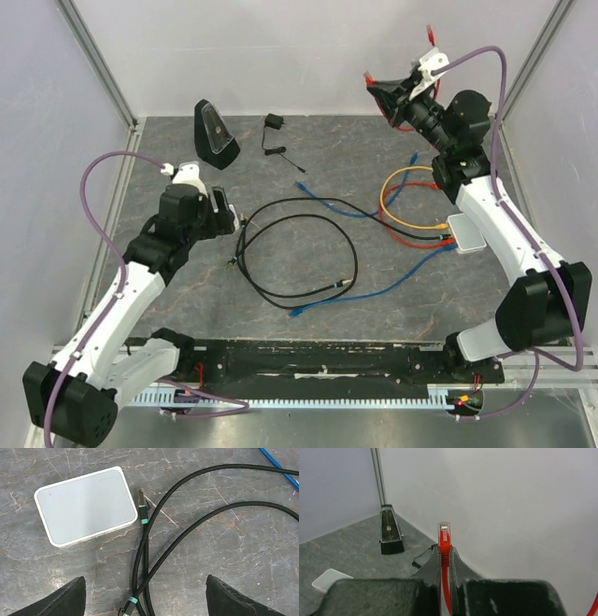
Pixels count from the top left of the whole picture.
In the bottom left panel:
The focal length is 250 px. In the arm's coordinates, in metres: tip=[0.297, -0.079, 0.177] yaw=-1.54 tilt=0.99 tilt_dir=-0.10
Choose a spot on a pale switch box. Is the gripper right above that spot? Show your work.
Pale switch box: pixel (85, 507)
Where the gripper would land: (120, 580)
Gap right in the image ≈ -0.043 m
Gap up in the image ≈ 0.082 m
Image right, in the arm's axes = (cos(yaw), sin(yaw)) = (cos(-1.54), sin(-1.54)) = (0.031, -1.000)
Image up, in the arm's axes = (-sin(yaw), cos(yaw)) = (1.000, 0.031)
Move = gap right * image right + gap up * image up = -0.043 * (0.031, -1.000) + 0.082 * (1.000, 0.031) = (0.081, 0.046) m
Target = tip + move = (0.297, -0.079) + (0.081, 0.046) = (0.378, -0.033) m
Distance to move = sqrt(0.081^2 + 0.046^2) = 0.093 m
Lined up (within 0.02 m)? 0.093 >= 0.02, so no
